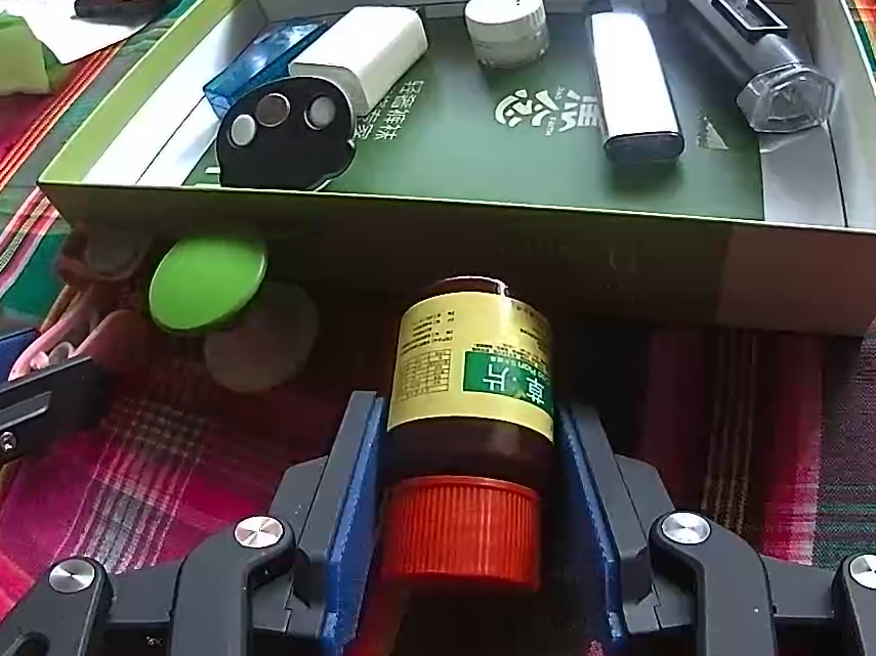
**Tell me the width of the brown bottle at 469,408 in the real world.**
I'd estimate 0.029 m.

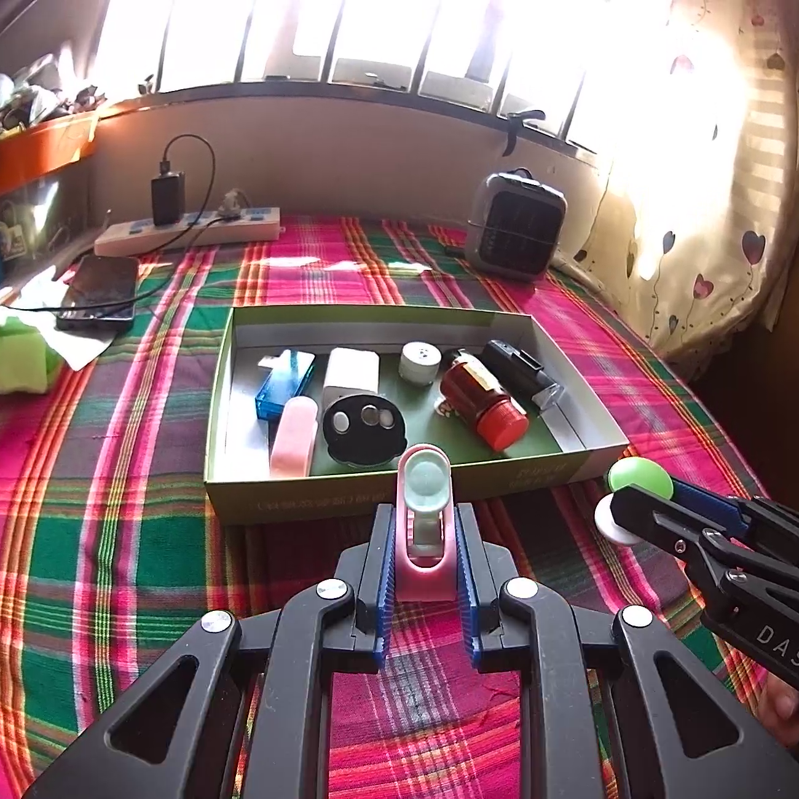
**Tell me the width of the pink tape dispenser at 423,506 in the real world.**
I'd estimate 0.017 m.

